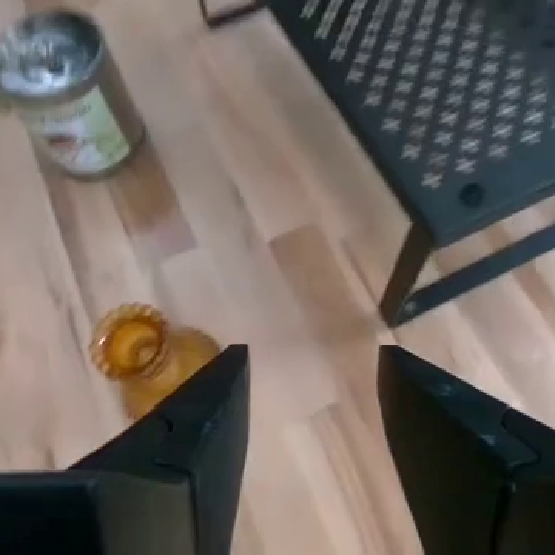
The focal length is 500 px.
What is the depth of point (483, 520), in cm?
6.4
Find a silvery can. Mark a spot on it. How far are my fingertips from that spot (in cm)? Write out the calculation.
Where the fingertips would meet: at (323, 365), depth ≈ 10.9 cm
Silvery can: at (47, 70), depth ≈ 30.7 cm
Forward = object depth - fingertip depth = 30.7 - 10.9 = 19.8 cm
Right of the fingertips ≈ -15.2 cm
Down from the fingertips ≈ -14.8 cm
Distance = sqrt(forward^2 + right^2 + down^2) = sqrt(19.8^2 + (-15.2)^2 + (-14.8)^2) = 29.0 cm
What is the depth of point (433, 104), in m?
0.215
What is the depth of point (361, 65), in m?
0.226
